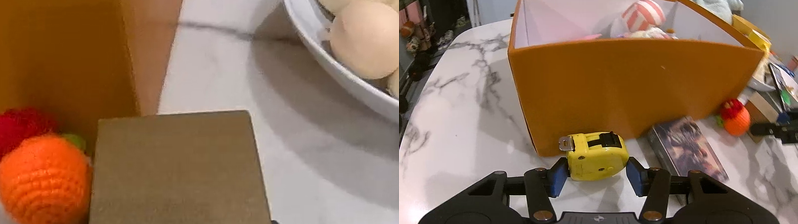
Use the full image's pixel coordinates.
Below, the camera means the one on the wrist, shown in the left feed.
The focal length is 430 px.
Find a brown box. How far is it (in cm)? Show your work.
Location: (179, 202)
Edge pixels: (89, 212), (267, 201)
Size in the image = sqrt((267 - 89)^2 + (212 - 201)^2) = 178 px
True size ≈ 5.1 cm
Distance from the camera = focal length * true size / size in the image = 430 * 5.1 / 178 = 12.3 cm
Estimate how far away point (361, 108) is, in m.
0.215
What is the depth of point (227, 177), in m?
0.125
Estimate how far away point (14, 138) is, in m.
0.162
